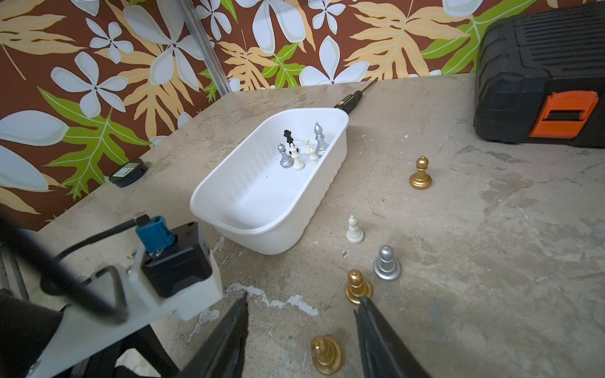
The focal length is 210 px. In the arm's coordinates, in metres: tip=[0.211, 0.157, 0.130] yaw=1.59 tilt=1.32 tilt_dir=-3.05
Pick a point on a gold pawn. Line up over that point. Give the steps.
Gold pawn: pixel (325, 354)
Where the gripper would land: (342, 370)
Error right in the image: about -0.011 m
Error up in the image: about 0.008 m
Image right, in the arm's axes = (cos(yaw), sin(yaw)) = (cos(1.59), sin(1.59)) = (-0.019, 1.000)
Image up, in the arm's axes = (-sin(yaw), cos(yaw)) = (-1.000, -0.019)
Move = error right * image right + error up * image up = -0.011 * (-0.019, 1.000) + 0.008 * (-1.000, -0.019) = (-0.008, -0.011) m
Target = tip + move = (0.211, 0.157) + (-0.008, -0.011) = (0.203, 0.146) m
Distance to move = sqrt((-0.008)^2 + (-0.011)^2) = 0.014 m
Already lined up (within 0.02 m)? 0.014 < 0.02, so yes
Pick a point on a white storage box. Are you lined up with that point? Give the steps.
White storage box: pixel (255, 203)
Where the gripper would land: (342, 370)
Error right in the image: about -0.111 m
Error up in the image: about 0.202 m
Image right, in the arm's axes = (cos(yaw), sin(yaw)) = (cos(1.59), sin(1.59)) = (-0.019, 1.000)
Image up, in the arm's axes = (-sin(yaw), cos(yaw)) = (-1.000, -0.019)
Move = error right * image right + error up * image up = -0.111 * (-0.019, 1.000) + 0.202 * (-1.000, -0.019) = (-0.200, -0.115) m
Target = tip + move = (0.211, 0.157) + (-0.200, -0.115) = (0.011, 0.042) m
Distance to move = sqrt((-0.200)^2 + (-0.115)^2) = 0.231 m
Lined up (within 0.02 m)? 0.231 >= 0.02, so no
